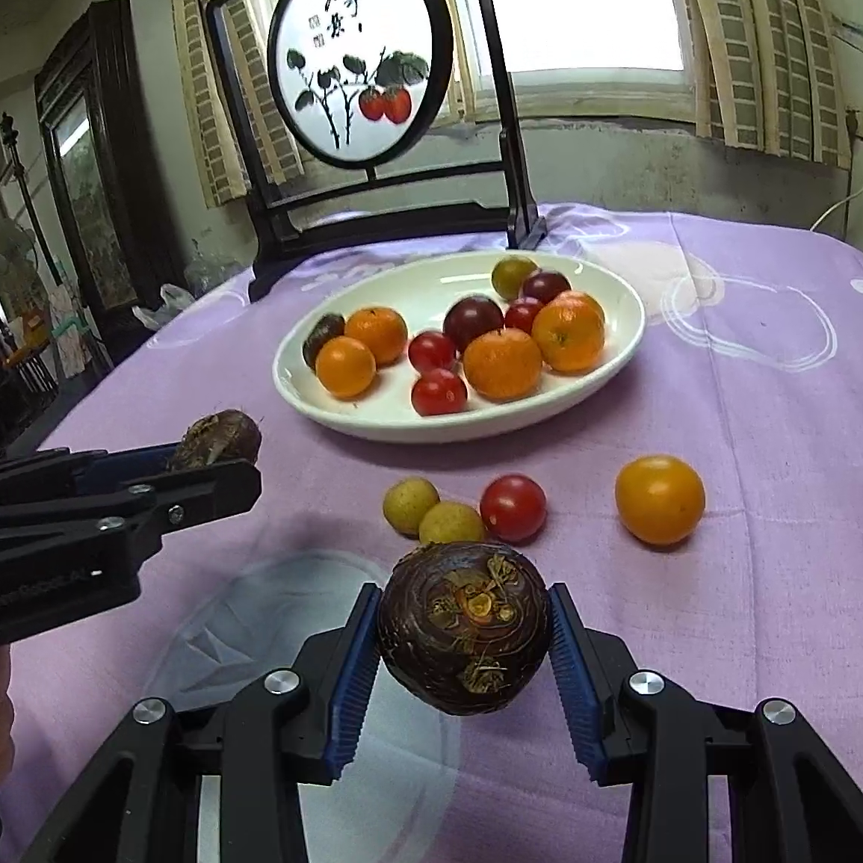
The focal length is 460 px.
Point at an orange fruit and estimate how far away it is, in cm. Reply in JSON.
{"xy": [344, 366], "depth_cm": 27.3}
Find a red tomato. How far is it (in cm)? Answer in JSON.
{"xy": [515, 500], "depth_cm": 19.5}
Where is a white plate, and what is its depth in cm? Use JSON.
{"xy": [424, 288], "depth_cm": 38.7}
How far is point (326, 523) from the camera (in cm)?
22.9
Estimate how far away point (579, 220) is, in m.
0.49
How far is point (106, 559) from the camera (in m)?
0.08
